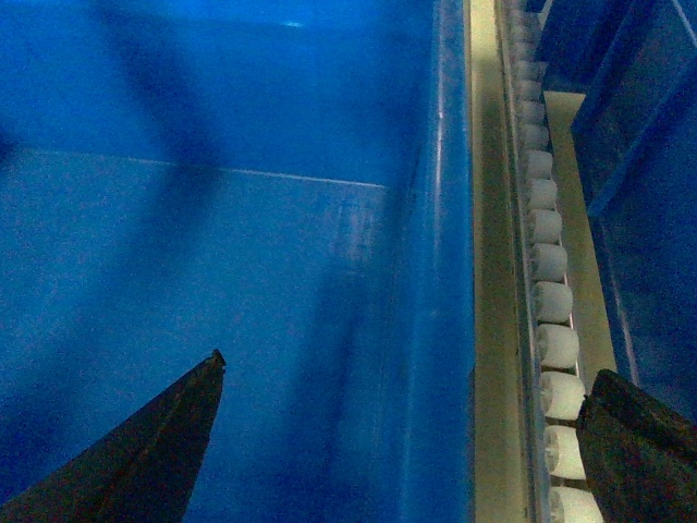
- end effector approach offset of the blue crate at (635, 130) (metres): 0.256
